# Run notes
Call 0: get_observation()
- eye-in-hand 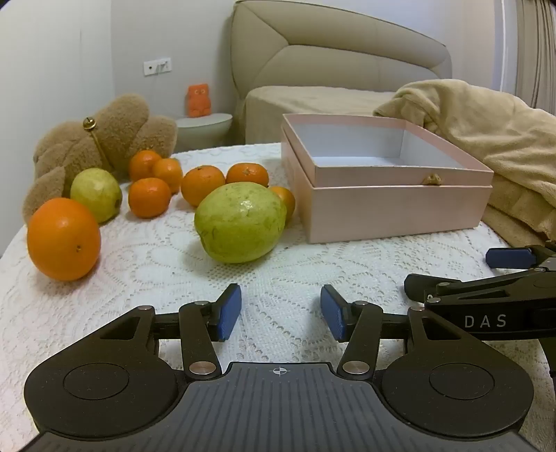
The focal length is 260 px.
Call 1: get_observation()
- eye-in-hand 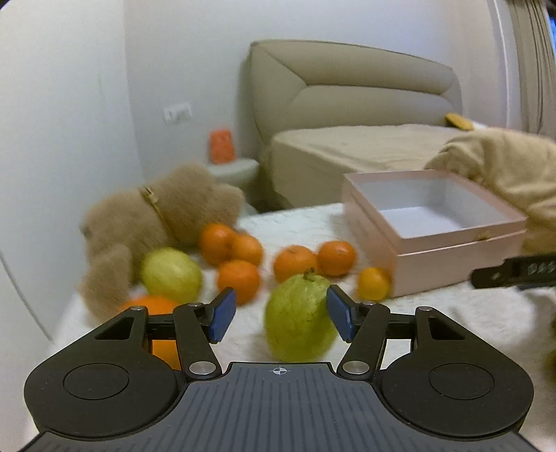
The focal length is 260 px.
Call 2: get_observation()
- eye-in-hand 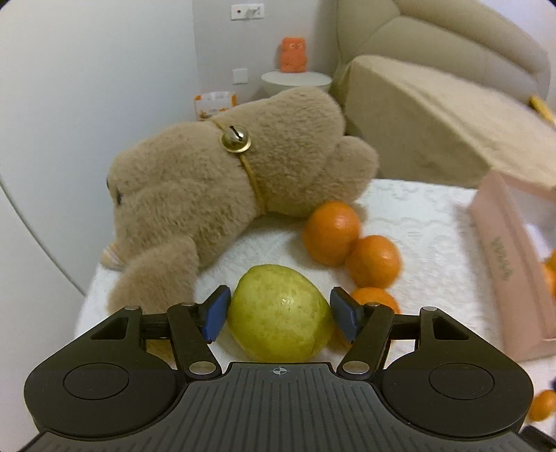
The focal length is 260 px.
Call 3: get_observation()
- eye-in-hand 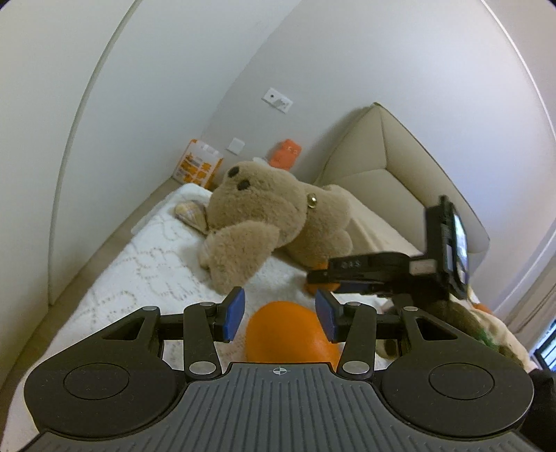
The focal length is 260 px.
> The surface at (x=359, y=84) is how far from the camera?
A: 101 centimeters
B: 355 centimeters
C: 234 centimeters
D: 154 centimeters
D: 154 centimeters
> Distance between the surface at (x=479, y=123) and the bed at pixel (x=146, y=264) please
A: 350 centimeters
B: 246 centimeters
B: 246 centimeters
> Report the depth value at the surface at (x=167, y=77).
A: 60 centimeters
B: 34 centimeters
A: 60 centimeters
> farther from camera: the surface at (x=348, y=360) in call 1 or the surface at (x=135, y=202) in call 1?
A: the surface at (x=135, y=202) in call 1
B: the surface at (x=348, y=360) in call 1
A: the surface at (x=135, y=202) in call 1
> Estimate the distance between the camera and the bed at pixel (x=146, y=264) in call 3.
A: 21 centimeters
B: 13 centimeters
A: 21 centimeters
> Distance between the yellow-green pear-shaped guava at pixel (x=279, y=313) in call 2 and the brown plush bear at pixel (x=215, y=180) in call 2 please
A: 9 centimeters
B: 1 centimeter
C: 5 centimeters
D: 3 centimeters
A: 9 centimeters
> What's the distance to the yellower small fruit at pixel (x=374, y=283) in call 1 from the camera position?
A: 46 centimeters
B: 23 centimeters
B: 23 centimeters
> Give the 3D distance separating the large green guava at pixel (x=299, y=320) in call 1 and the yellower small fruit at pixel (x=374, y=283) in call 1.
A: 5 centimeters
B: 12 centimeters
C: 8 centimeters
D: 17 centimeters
B: 12 centimeters
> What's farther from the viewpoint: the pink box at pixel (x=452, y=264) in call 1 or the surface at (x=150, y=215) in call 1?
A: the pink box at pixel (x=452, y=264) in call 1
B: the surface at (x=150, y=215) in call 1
B: the surface at (x=150, y=215) in call 1
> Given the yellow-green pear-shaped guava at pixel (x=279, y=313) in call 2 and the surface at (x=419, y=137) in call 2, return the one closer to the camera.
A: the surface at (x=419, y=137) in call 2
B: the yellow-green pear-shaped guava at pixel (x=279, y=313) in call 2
B: the yellow-green pear-shaped guava at pixel (x=279, y=313) in call 2
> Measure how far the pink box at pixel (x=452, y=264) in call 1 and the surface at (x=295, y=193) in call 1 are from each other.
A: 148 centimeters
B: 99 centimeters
B: 99 centimeters
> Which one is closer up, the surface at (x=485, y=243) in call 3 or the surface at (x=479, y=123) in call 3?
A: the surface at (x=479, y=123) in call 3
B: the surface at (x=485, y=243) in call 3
A: the surface at (x=479, y=123) in call 3
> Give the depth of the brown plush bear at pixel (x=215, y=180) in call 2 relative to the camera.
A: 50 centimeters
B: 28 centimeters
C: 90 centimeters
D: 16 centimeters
D: 16 centimeters
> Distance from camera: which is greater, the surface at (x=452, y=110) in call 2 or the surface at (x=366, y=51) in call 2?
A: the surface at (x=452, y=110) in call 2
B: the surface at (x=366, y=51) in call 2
B: the surface at (x=366, y=51) in call 2
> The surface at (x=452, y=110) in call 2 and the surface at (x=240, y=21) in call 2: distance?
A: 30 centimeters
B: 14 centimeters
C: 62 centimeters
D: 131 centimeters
D: 131 centimeters
